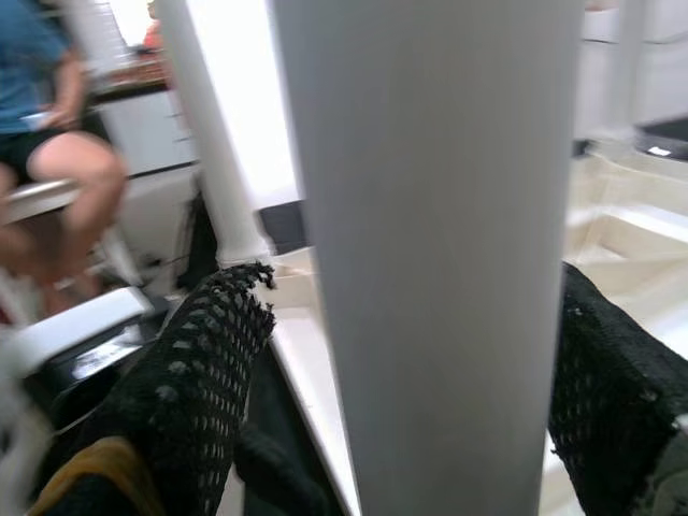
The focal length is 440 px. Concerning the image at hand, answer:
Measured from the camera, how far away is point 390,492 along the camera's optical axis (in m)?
0.07

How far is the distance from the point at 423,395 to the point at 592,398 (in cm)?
2.7

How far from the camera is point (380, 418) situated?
0.06m

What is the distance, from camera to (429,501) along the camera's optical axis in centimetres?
6.7

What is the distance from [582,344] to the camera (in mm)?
66

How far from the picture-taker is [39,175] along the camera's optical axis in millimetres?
926

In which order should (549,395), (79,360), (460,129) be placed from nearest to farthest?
1. (460,129)
2. (549,395)
3. (79,360)

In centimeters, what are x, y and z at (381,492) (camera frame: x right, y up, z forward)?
(0.6, -3.9, 7.0)

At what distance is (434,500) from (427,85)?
0.06 meters

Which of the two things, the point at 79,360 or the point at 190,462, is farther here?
the point at 79,360

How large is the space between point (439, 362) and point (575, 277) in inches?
1.48

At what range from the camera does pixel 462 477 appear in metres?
0.06

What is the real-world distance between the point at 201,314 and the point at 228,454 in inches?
0.92

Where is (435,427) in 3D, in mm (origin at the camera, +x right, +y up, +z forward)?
(13, -24, 59)

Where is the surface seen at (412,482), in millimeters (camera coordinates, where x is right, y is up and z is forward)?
(10, -34, 65)

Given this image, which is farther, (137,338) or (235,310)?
(137,338)

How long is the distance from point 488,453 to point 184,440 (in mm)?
43

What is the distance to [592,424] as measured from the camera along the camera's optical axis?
0.06 meters

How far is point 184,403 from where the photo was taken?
6.1 centimetres

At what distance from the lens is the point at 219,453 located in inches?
2.68

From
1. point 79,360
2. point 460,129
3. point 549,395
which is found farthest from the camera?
point 79,360

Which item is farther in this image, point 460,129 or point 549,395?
point 549,395
